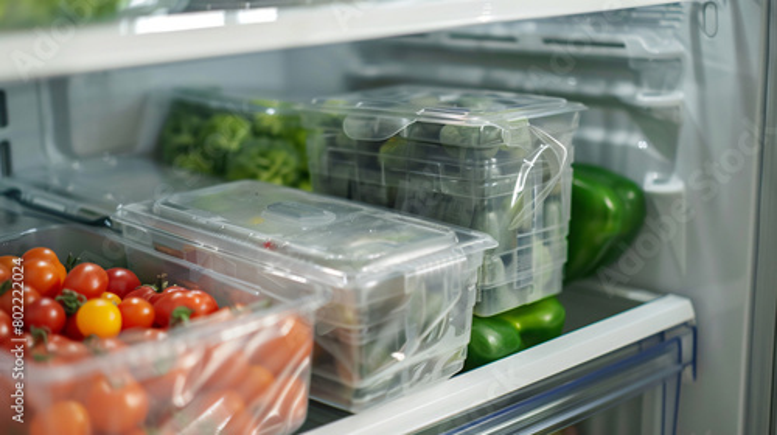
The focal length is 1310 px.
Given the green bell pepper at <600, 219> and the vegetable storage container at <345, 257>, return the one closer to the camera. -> the vegetable storage container
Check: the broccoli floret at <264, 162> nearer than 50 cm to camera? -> no
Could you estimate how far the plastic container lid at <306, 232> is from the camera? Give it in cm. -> 85.8 cm
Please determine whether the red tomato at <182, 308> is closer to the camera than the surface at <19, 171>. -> yes
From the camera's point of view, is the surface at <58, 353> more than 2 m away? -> no
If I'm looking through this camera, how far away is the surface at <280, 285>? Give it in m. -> 0.818 m
